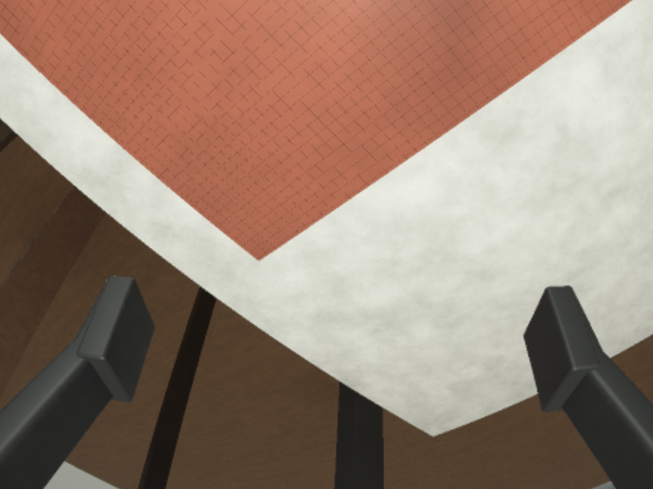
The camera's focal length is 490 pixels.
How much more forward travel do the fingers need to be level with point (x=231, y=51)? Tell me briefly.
About 35.8 centimeters along the axis.
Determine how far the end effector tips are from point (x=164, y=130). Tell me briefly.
That's about 43.5 centimeters.
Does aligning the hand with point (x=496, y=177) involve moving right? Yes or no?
Yes
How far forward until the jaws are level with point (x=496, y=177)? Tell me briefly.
34.6 centimeters forward.
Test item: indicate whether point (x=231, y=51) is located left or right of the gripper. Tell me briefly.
Left, I think.
